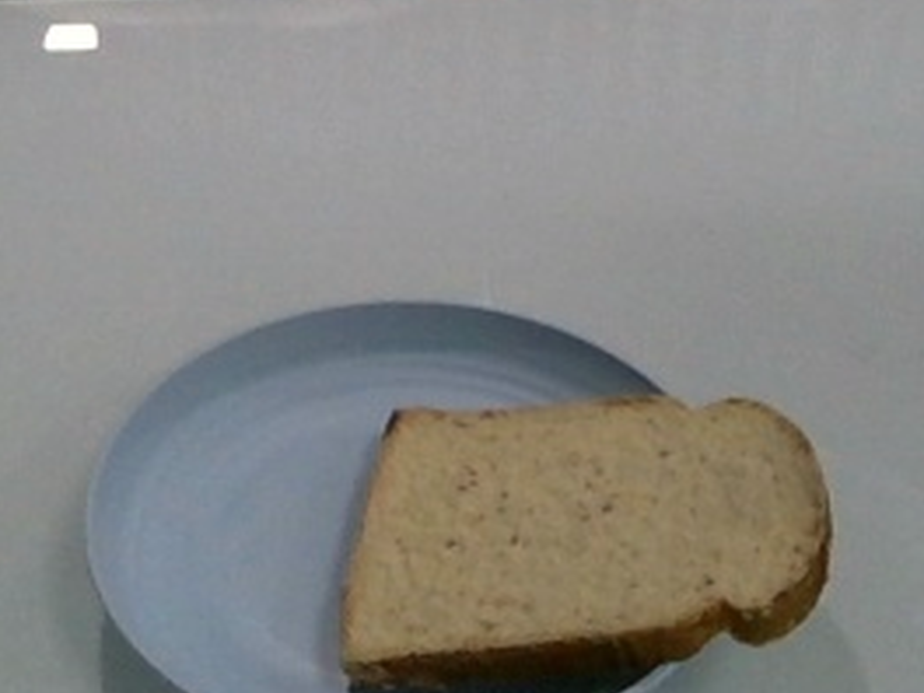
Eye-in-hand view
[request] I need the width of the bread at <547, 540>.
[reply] About 13.4 centimetres.
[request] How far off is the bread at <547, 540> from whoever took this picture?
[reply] About 40.4 centimetres.
